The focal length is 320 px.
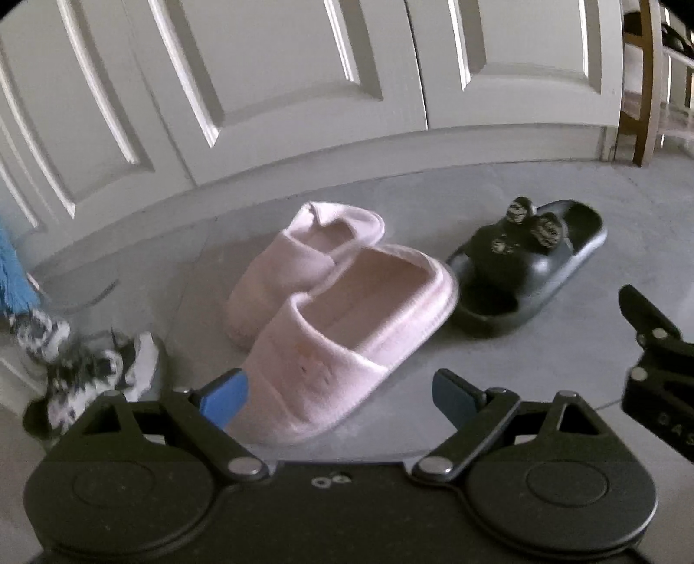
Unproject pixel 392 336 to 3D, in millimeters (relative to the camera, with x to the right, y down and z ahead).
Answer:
(36, 29, 233)

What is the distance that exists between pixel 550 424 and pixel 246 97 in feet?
1.610

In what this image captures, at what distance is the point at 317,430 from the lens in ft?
0.795

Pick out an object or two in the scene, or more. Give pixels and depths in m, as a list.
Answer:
- black slide sandal [534, 273]: 0.251 m
- black-and-white patterned shoe [91, 373]: 0.270 m

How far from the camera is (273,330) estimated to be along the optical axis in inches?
10.05

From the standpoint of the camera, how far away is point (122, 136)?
40.2cm

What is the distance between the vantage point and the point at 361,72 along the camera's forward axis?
1.199 ft

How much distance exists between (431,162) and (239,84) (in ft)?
1.071

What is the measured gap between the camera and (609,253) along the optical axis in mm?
303

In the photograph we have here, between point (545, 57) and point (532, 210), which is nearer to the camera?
point (532, 210)

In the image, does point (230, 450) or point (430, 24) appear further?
point (430, 24)

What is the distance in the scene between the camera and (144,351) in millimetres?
302

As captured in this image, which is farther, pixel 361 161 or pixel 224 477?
pixel 361 161

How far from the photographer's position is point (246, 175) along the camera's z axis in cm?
50.0

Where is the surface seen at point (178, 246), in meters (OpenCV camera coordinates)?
(-0.299, -0.090, 0.530)

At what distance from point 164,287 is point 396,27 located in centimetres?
51.1

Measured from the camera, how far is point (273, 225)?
0.489 meters

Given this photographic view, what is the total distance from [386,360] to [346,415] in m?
0.067
